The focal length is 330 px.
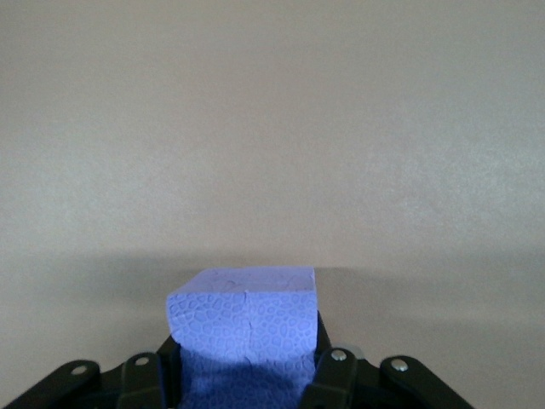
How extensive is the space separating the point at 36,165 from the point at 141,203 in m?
0.089

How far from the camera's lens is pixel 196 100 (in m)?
0.231

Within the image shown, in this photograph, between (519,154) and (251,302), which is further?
(519,154)

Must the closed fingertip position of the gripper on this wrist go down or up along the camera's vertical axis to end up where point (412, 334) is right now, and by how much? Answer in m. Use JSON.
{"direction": "down", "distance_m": 0.021}

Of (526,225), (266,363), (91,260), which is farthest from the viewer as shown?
(91,260)

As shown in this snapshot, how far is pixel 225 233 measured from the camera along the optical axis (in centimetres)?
22.3

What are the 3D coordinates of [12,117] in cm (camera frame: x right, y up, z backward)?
(-19.9, 6.7, -24.7)

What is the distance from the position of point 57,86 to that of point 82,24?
0.050 metres

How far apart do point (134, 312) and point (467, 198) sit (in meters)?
0.234

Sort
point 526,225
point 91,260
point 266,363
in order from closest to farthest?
1. point 266,363
2. point 526,225
3. point 91,260

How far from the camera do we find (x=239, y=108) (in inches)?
8.94

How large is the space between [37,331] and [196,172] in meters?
0.162

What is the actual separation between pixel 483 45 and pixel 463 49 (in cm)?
1.2

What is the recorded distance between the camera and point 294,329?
115mm

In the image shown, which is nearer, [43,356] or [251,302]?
[251,302]

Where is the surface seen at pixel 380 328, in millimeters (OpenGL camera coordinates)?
(67, -78, -207)

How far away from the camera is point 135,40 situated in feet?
0.786

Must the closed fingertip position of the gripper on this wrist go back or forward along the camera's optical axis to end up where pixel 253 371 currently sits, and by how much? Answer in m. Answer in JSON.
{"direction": "back", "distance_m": 0.048}

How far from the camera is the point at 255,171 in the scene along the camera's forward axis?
22.3 cm

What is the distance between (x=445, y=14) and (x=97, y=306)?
1.014 ft

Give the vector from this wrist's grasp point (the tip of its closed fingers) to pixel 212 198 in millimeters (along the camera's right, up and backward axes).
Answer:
(-32, 65, -62)

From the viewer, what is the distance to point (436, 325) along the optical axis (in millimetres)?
204

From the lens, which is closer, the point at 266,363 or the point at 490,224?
the point at 266,363

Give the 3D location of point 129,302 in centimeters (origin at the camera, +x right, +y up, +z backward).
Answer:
(-10.1, -6.7, -22.8)

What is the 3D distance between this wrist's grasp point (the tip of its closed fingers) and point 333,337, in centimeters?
7.2

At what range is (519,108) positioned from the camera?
0.206 meters

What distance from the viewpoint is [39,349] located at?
233 millimetres
